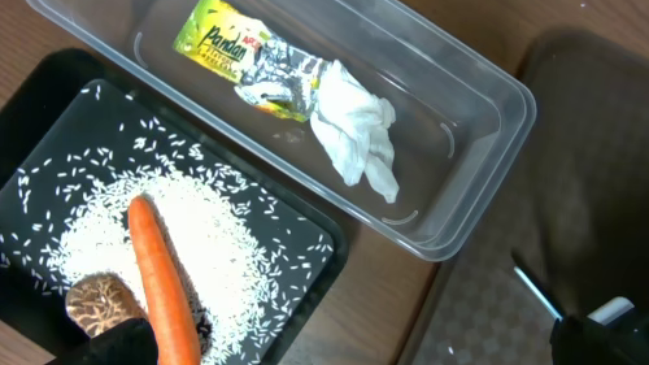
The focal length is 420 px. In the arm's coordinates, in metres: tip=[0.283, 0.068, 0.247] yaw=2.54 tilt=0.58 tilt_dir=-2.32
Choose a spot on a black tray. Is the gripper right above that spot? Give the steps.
Black tray: pixel (69, 72)
Going straight down, the gripper lands at: (324, 267)
Gap right in the picture: about -0.215 m
Gap up in the picture: about 0.157 m
Picture right, in the arm's axes = (cos(yaw), sin(yaw)) = (cos(2.54), sin(2.54)) = (-0.824, 0.566)
Picture up, in the arm's axes = (-sin(yaw), cos(yaw)) = (-0.566, -0.824)
Move = gap right * picture right + gap up * picture up = -0.215 * (-0.824, 0.566) + 0.157 * (-0.566, -0.824) = (0.088, -0.251) m
New position = tip + move = (0.283, 0.068) + (0.088, -0.251) = (0.371, -0.183) m
Distance to move = sqrt(0.088^2 + (-0.251)^2) = 0.266 m
Lined up (within 0.02 m)? 0.266 >= 0.02, so no
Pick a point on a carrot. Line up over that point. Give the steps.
Carrot: pixel (169, 312)
Going straight down, the gripper lands at: (324, 267)
Gap right in the picture: about -0.115 m
Gap up in the picture: about -0.033 m
Picture right, in the arm's axes = (cos(yaw), sin(yaw)) = (cos(2.54), sin(2.54)) = (-0.824, 0.566)
Picture up, in the arm's axes = (-sin(yaw), cos(yaw)) = (-0.566, -0.824)
Move = gap right * picture right + gap up * picture up = -0.115 * (-0.824, 0.566) + (-0.033) * (-0.566, -0.824) = (0.113, -0.038) m
New position = tip + move = (0.283, 0.068) + (0.113, -0.038) = (0.396, 0.030) m
Distance to move = sqrt(0.113^2 + (-0.038)^2) = 0.119 m
Lined up before moving (within 0.02 m)? 0.119 >= 0.02, so no
